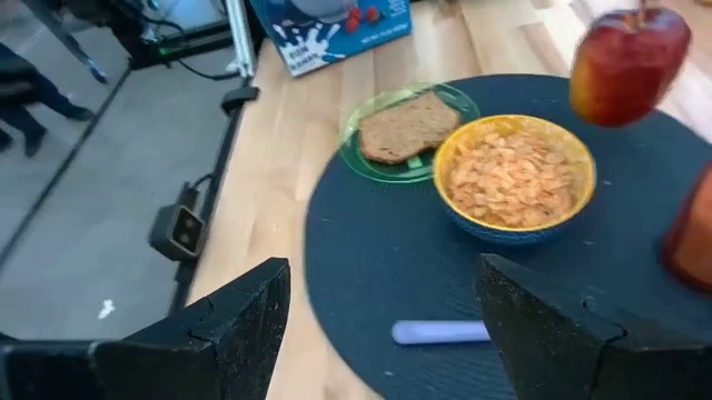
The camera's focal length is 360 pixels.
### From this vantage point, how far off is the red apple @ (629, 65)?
Somewhere near 26.9 cm.

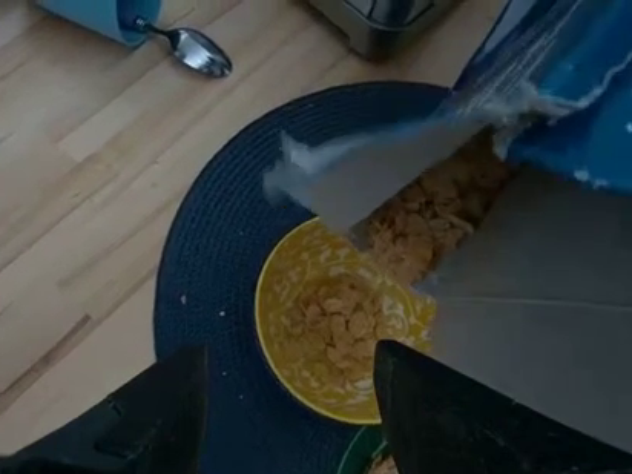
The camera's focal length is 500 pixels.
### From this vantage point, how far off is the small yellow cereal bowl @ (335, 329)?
Somewhere near 31.3 cm.

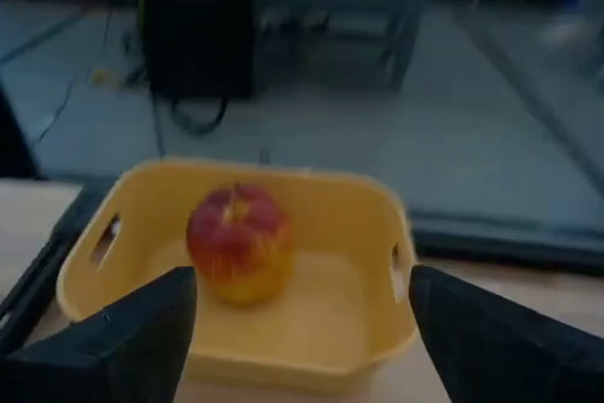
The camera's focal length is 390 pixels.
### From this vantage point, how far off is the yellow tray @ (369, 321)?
Somewhere near 28.6 cm.

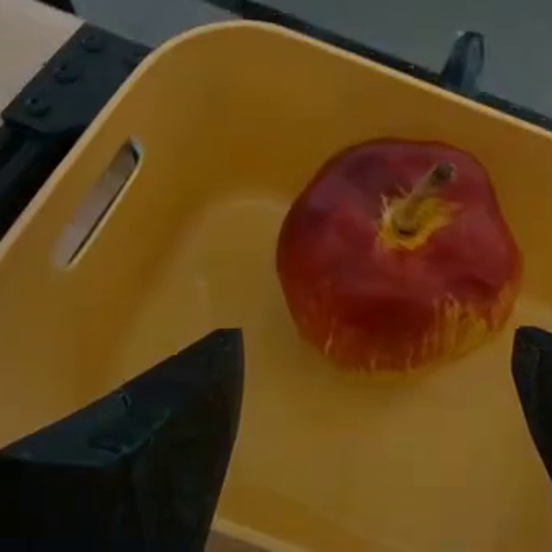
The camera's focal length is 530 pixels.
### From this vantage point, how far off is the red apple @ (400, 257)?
Somewhere near 14.2 cm.

